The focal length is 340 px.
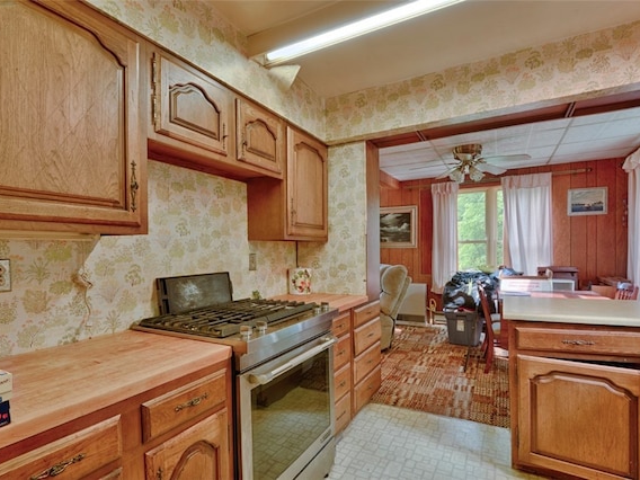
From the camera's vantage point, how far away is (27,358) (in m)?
1.21

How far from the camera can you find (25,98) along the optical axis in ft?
3.45

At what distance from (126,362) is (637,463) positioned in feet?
7.69

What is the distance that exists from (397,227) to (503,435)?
406 centimetres

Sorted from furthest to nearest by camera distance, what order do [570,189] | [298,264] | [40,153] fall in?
[570,189] > [298,264] > [40,153]

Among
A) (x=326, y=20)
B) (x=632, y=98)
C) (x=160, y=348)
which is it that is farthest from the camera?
(x=632, y=98)

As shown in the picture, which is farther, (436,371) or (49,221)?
(436,371)

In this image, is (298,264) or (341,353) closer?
(341,353)

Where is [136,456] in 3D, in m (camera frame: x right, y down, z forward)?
(-0.55, 0.65, 1.03)

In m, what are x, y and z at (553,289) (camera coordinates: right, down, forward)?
(2.63, 0.55, 3.79)

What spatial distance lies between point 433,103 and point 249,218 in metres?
1.49

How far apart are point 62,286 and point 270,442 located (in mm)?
1094

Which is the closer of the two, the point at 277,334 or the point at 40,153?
the point at 40,153

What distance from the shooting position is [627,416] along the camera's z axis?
5.41ft

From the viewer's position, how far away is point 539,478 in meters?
1.83

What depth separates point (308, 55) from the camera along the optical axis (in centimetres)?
217

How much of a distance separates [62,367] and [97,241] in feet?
1.90

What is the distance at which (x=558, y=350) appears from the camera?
177cm

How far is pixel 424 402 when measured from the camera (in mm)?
2696

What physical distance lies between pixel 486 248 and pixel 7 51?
225 inches

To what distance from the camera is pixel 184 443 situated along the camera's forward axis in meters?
1.16

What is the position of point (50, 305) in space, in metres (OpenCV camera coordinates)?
(-1.06, 0.26, 1.36)

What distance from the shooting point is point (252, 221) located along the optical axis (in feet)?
7.74
